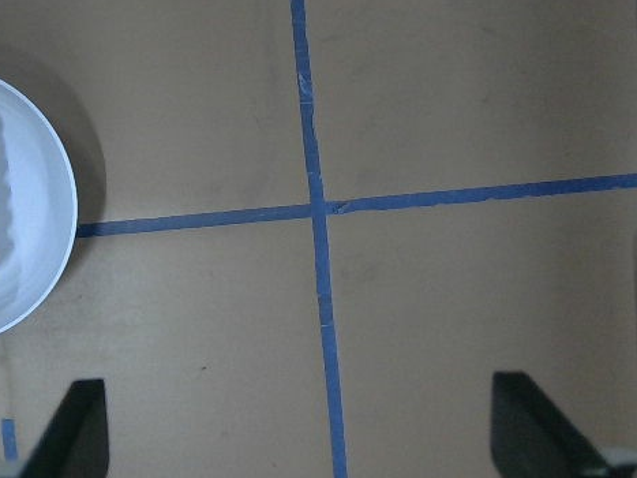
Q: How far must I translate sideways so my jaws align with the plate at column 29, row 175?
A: left by 17.3cm
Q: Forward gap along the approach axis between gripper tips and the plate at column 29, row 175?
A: 30.7cm
